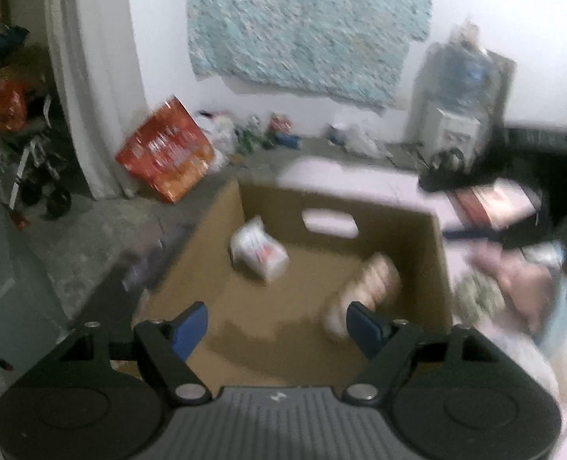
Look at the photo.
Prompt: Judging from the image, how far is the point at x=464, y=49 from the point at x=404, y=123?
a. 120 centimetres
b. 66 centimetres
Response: b. 66 centimetres

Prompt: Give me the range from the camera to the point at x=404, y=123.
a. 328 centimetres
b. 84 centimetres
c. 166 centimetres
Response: c. 166 centimetres

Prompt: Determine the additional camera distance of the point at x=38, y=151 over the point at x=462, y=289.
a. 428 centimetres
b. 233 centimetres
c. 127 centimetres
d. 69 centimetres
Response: d. 69 centimetres

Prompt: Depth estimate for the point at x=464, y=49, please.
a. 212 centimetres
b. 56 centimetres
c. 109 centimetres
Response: c. 109 centimetres

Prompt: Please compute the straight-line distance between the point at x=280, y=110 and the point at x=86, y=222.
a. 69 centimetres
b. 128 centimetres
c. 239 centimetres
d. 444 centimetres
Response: b. 128 centimetres

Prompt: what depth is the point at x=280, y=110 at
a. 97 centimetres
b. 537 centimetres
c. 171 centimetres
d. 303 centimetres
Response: c. 171 centimetres

